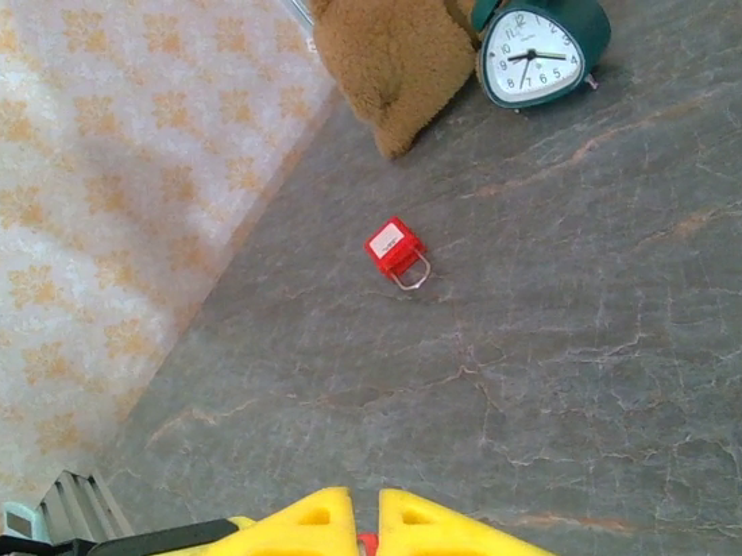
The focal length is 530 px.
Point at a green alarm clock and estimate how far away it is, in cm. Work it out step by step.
Pixel: (544, 46)
Edge pixels: (479, 54), (601, 54)
Apparent size = 601 - 479 = 122 px
Real size ≈ 8.9 cm
Depth = focal length · real size / apparent size = 530 · 8.9 / 122 = 38.7 cm
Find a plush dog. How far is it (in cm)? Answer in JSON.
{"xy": [400, 57], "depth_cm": 47.6}
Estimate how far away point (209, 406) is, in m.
0.52
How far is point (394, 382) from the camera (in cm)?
37.1
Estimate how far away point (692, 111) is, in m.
0.33
